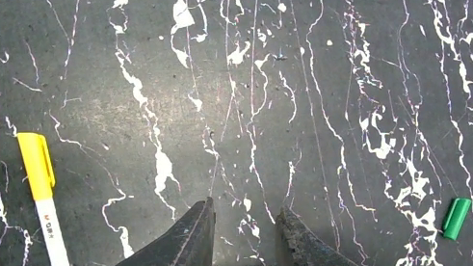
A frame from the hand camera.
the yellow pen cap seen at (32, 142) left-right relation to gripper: Left.
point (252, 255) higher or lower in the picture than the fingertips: Lower.
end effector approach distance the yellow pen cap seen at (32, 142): 8.4 cm.
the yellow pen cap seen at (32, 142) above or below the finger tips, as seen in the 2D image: Above.
